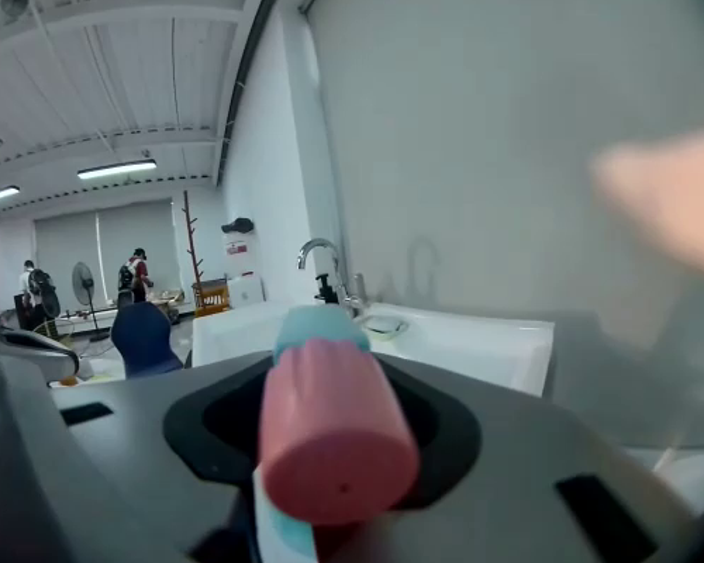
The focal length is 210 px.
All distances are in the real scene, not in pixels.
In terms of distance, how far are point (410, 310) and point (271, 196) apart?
3.510 ft

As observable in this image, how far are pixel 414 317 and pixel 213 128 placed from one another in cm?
344.4

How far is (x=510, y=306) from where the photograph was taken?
47.8 centimetres

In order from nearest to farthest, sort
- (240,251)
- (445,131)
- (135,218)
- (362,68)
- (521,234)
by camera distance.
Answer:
(521,234), (445,131), (362,68), (240,251), (135,218)

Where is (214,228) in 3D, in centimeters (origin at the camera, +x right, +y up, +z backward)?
(-290.3, 105.3, -384.0)

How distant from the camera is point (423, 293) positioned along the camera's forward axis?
676 mm

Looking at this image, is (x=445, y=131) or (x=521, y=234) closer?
(x=521, y=234)

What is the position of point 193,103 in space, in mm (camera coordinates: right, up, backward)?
(-1814, 2009, -1513)

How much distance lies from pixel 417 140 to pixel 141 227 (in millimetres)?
5135

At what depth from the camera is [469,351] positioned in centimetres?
41.7

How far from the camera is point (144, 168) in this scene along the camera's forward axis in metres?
1.908

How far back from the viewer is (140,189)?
281.5cm

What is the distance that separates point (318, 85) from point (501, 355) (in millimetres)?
1297

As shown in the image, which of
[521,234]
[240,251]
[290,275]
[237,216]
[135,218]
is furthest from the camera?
[135,218]

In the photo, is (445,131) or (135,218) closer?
(445,131)

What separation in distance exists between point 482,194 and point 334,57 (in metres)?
0.953

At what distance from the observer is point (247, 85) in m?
1.288

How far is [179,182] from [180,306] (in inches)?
104.12

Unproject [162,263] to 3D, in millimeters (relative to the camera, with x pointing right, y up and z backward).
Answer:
(-3878, 228, -3395)

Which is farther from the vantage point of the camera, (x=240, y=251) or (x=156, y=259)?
(x=156, y=259)

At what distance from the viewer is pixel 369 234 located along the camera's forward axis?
80.7 centimetres

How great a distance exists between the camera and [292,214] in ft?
3.159

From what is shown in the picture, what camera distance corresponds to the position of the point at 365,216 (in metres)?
0.803
